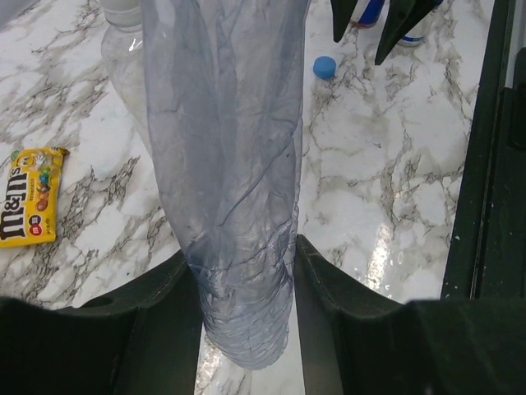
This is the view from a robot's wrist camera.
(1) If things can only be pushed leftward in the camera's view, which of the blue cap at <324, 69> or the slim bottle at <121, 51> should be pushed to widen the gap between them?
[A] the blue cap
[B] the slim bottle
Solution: B
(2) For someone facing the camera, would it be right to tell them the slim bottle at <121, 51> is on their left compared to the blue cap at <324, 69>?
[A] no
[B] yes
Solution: A
